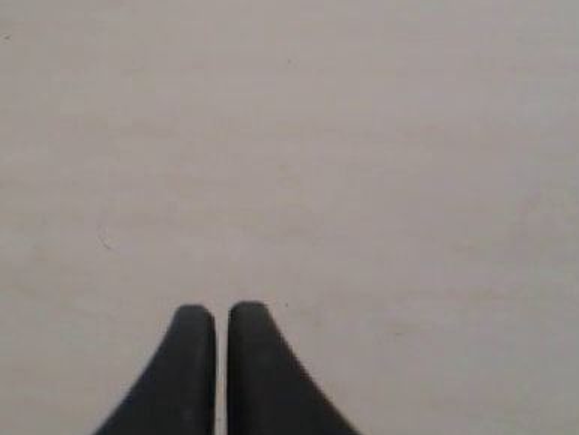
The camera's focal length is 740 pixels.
The spot at [125, 200] is farther from the camera than the spot at [2, 416] by 10.8cm.
Measured from the camera, the spot at [449, 27] is 58.7cm away.
Between the spot at [141, 291] and the spot at [426, 123], the lens is nearest to the spot at [141, 291].
From the viewpoint of this photo, the spot at [438, 225] is 40.5cm away.
The camera is separated from the spot at [558, 21] by 59.4cm.
